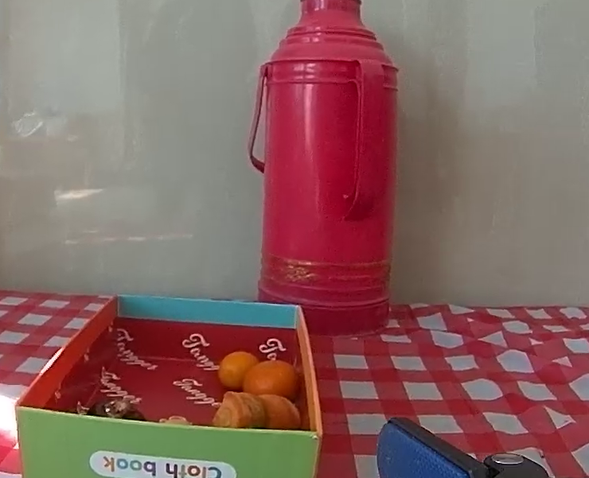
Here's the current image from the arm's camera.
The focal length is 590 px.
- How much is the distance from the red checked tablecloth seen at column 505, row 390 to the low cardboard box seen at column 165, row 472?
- It comes to 328 millimeters.
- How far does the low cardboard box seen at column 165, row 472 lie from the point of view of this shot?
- The camera is 292 millimeters from the low cardboard box seen at column 165, row 472.
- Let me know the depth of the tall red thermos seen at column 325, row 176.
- Roughly 601 millimeters.
